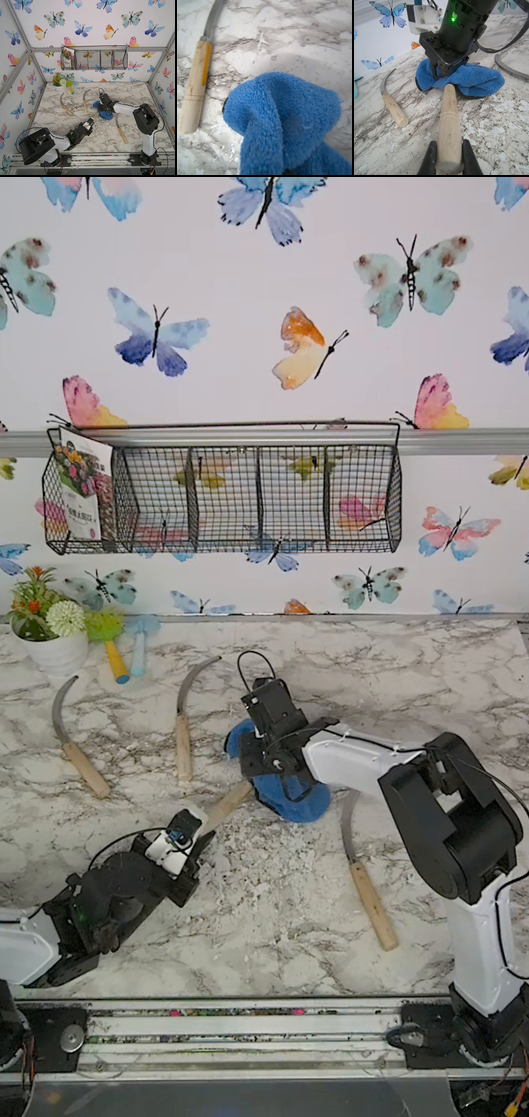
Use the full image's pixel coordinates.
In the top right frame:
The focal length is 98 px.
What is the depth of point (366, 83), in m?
0.386
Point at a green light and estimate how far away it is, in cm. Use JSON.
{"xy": [453, 19], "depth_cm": 12.5}
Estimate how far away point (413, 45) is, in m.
0.536
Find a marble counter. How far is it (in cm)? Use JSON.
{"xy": [516, 136], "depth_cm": 15.5}
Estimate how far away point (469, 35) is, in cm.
13.0
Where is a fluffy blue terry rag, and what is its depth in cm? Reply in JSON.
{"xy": [473, 81], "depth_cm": 17.9}
